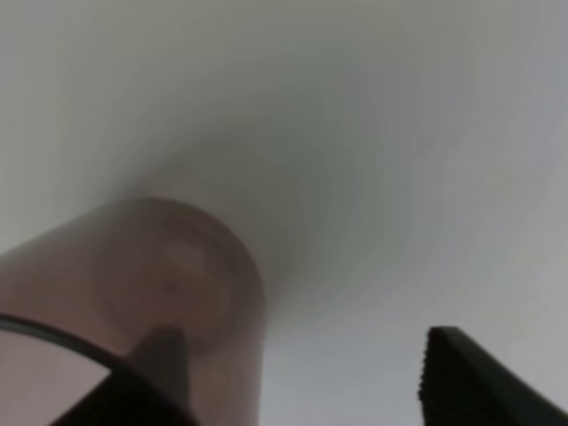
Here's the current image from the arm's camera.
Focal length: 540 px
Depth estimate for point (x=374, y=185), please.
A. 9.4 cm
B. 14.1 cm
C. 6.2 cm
B
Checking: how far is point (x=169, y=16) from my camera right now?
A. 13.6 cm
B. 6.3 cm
A
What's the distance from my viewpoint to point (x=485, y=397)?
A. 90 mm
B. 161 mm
A
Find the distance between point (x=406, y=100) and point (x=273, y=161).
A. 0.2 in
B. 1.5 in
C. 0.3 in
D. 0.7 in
B
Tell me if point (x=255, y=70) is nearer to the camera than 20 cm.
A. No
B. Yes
B
